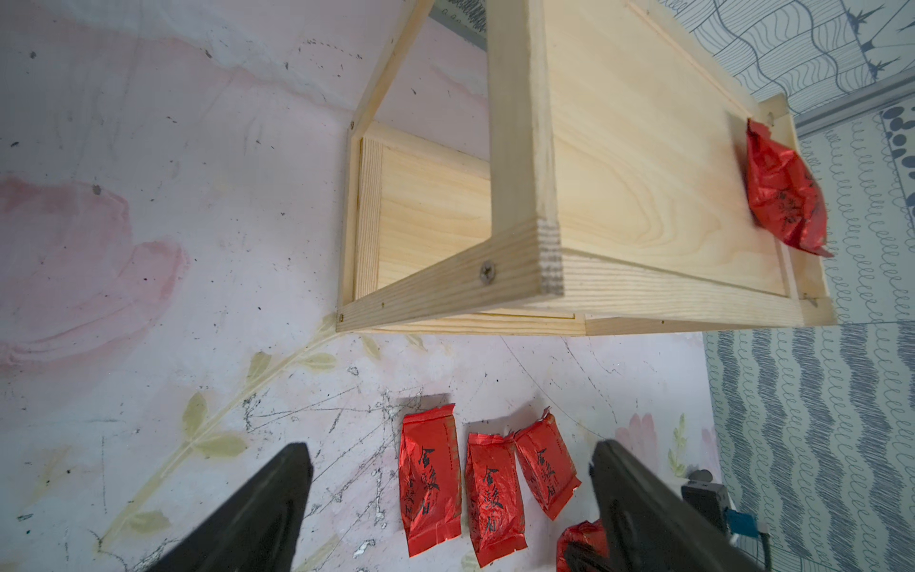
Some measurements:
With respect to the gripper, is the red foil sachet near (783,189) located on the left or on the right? Right.
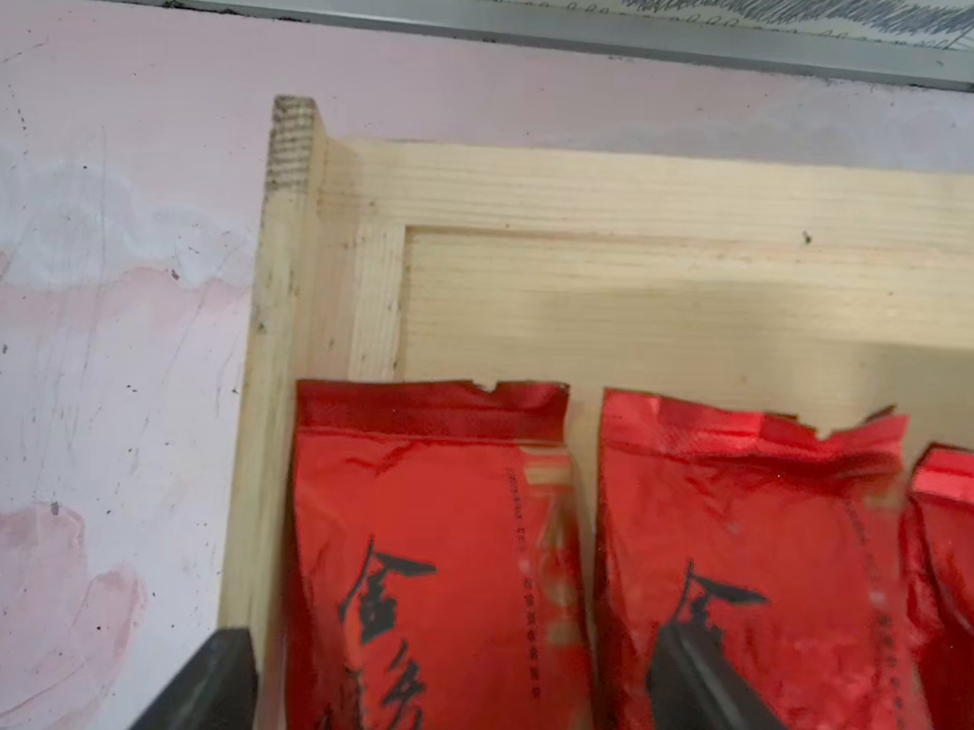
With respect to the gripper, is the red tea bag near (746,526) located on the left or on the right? Right.
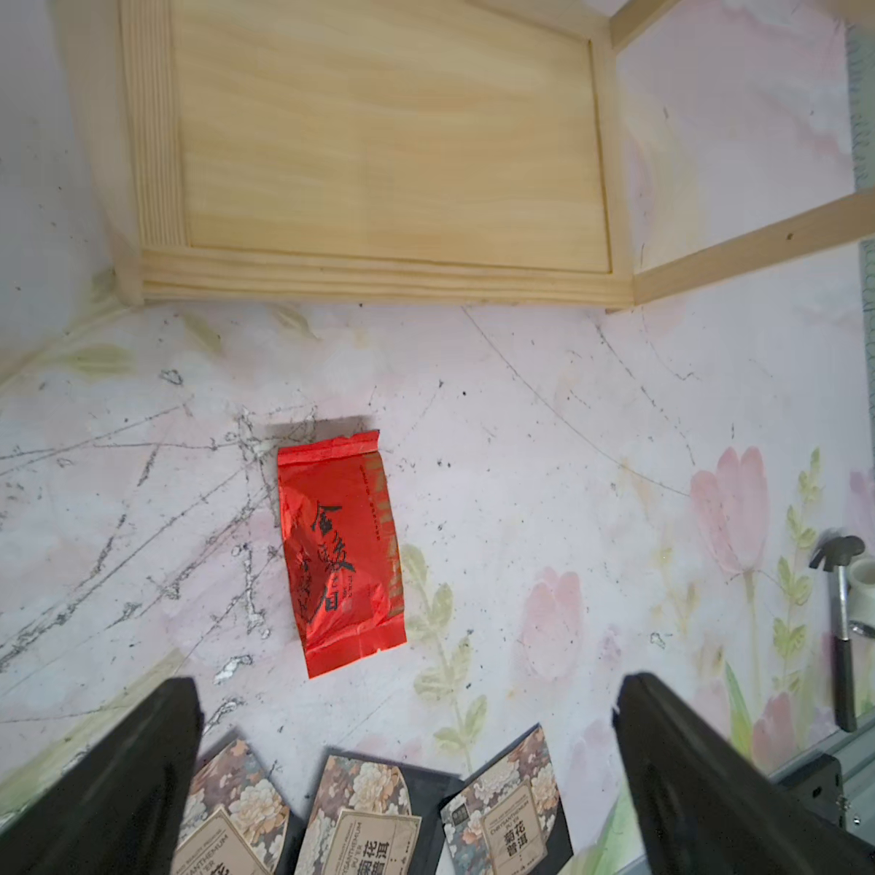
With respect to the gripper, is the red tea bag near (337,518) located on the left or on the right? Left.
